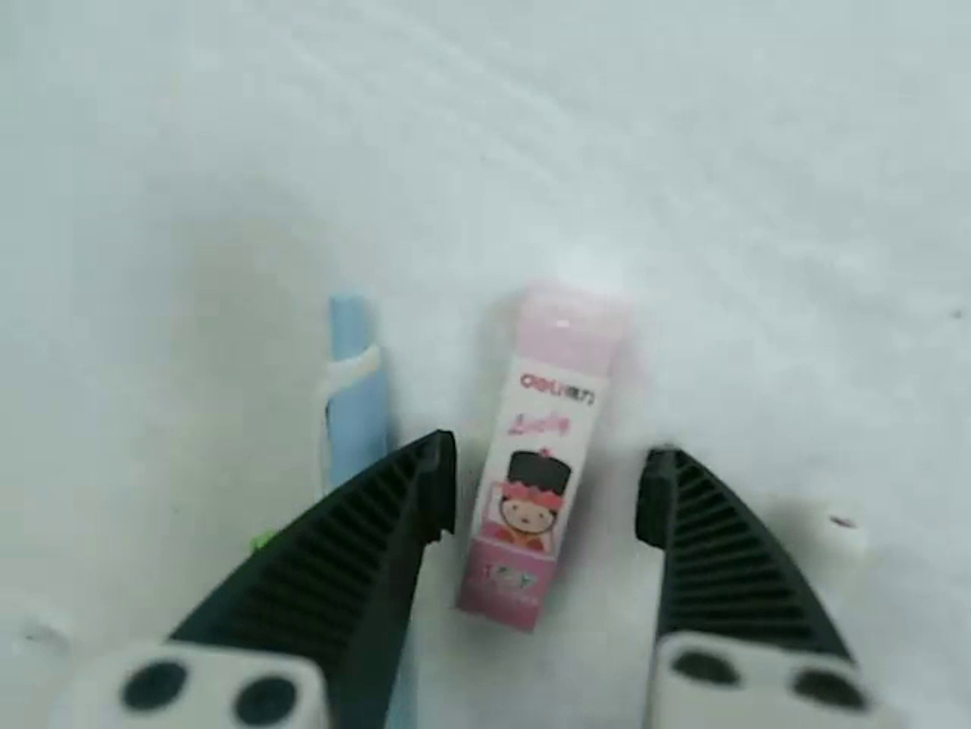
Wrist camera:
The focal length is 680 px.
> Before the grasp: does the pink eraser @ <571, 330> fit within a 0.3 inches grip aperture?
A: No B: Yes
A
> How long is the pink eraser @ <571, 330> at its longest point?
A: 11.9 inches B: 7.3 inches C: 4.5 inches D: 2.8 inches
D
